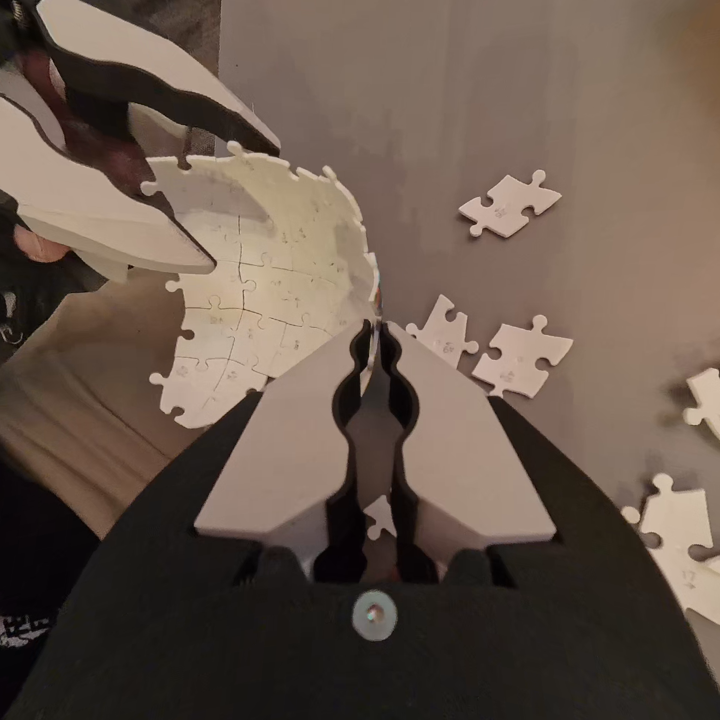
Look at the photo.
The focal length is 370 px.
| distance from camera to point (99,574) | 5.9 centimetres. |
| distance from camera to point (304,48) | 26.3 centimetres. |
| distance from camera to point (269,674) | 4.5 centimetres. |
